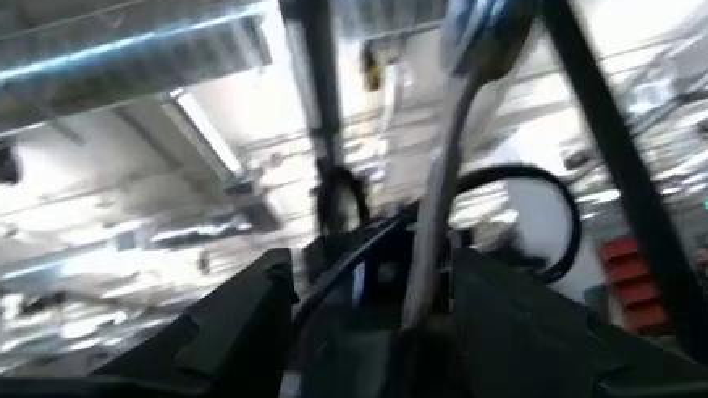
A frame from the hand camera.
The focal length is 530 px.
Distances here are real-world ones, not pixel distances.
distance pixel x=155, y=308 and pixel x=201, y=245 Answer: approximately 106.2 centimeters
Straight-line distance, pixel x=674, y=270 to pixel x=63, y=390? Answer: approximately 62.2 centimeters
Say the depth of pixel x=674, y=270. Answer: approximately 54.8 centimeters
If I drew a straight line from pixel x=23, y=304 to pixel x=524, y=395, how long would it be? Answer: approximately 610.6 centimeters
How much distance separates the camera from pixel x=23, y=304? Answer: approximately 508.8 centimeters
